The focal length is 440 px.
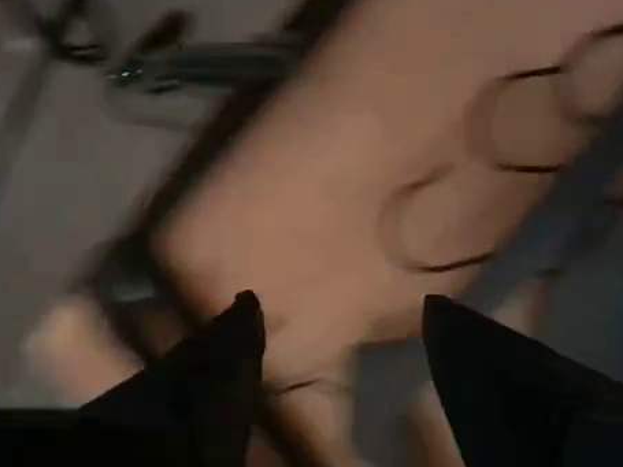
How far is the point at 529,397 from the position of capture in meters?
0.06

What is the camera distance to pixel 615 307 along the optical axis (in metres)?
0.20

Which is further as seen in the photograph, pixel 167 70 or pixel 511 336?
pixel 167 70

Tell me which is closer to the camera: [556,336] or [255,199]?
[556,336]

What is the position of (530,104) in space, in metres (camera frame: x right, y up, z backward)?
(0.112, 0.066, -0.228)

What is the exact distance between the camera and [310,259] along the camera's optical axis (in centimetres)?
28.8

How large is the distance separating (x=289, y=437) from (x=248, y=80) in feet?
0.80

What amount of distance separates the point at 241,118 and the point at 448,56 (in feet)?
0.42

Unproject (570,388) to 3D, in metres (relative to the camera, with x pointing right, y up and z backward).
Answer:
(0.036, -0.022, -0.062)

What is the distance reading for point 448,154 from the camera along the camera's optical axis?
246mm

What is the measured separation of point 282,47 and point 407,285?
0.16 m

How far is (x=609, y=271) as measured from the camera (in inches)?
8.10

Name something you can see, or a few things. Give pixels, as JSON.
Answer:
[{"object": "hanger hooks", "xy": [516, 117]}]

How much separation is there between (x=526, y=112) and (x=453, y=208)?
61mm

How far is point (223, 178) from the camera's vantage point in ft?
0.99

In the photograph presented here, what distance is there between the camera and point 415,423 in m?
0.28

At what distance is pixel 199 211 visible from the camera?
0.31 metres

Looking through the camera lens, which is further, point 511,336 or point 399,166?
point 399,166
